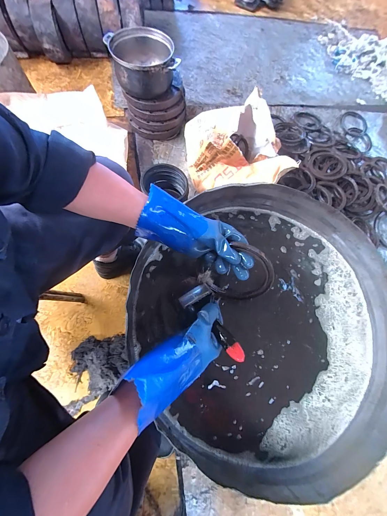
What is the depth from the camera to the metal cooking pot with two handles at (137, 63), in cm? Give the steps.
Edges: (112, 60), (181, 60)
True span across the line of sight ≈ 25.1 cm
Span in pixels = 181 − 112 = 69 px
Focal length ≈ 210 px
Distance = focal length × true span / span in pixels = 210 × 25.1 / 69 = 76.4 cm
